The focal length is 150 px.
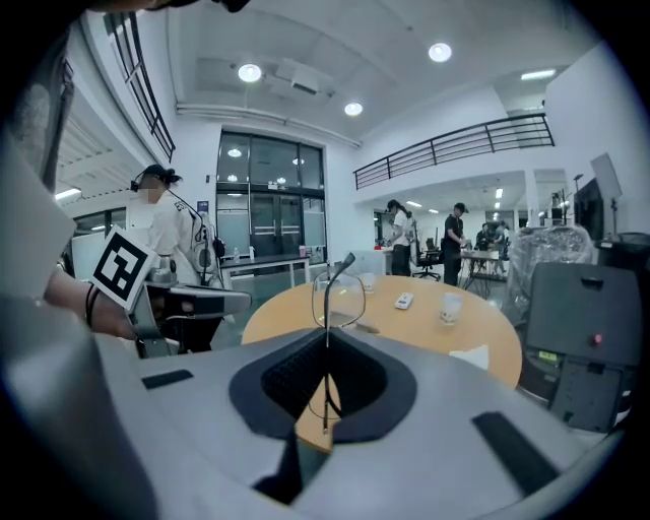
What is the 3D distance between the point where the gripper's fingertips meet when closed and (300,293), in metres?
0.707

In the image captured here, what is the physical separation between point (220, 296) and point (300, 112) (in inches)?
212.90

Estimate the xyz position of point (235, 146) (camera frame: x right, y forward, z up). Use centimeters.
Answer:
(-268.0, 357.4, 317.5)

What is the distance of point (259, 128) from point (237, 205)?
237.8 centimetres

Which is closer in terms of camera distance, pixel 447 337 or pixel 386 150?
pixel 447 337

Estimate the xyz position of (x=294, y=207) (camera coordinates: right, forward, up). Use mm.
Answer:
(-1043, 4791, 1519)

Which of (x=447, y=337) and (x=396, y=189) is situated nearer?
(x=447, y=337)

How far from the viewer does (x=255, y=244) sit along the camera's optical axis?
14.060 ft

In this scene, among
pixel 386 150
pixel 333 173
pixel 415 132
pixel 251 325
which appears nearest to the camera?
pixel 251 325

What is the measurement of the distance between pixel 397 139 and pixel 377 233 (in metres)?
3.557

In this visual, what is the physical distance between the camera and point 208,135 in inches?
114.93

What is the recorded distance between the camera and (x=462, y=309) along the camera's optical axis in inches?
18.08

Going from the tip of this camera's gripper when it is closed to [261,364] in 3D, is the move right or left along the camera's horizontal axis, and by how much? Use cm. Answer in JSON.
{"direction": "left", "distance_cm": 2.3}

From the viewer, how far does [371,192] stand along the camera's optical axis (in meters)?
4.870

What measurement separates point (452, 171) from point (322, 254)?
452.9cm

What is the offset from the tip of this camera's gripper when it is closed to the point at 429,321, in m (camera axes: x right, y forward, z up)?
(0.351, 0.328, -0.171)

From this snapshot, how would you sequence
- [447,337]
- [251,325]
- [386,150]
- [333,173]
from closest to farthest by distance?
[447,337] → [251,325] → [386,150] → [333,173]

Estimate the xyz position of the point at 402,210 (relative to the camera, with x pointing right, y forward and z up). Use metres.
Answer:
(1.213, 2.244, 0.697)

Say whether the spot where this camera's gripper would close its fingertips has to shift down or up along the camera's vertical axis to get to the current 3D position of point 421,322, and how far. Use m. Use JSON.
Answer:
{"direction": "down", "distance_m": 0.172}

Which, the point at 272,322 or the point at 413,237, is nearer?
the point at 272,322

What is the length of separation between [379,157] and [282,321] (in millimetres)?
5467

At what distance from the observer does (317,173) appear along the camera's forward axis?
5026mm

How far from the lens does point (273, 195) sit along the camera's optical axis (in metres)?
4.441

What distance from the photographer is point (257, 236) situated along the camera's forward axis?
429.9 centimetres

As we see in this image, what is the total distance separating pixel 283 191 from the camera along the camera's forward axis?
454.5cm

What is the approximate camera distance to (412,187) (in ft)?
11.899

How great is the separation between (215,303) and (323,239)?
208.28 inches
